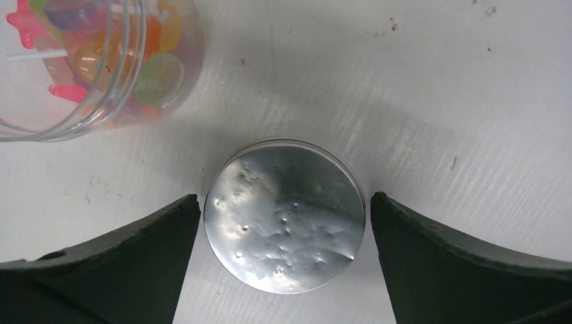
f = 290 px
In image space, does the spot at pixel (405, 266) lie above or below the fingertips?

Below.

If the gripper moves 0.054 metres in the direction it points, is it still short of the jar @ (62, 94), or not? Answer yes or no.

No.

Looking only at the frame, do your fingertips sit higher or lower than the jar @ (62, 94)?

Lower.

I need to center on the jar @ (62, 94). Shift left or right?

Left.

